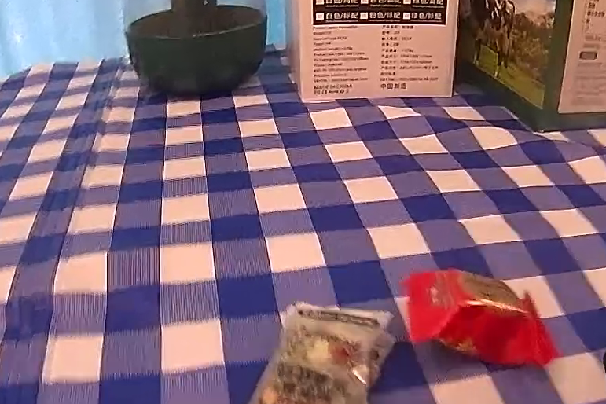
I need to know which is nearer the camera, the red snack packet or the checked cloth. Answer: the red snack packet
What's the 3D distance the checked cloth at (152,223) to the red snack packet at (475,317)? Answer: 7 inches
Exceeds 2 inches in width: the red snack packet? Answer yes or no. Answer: no
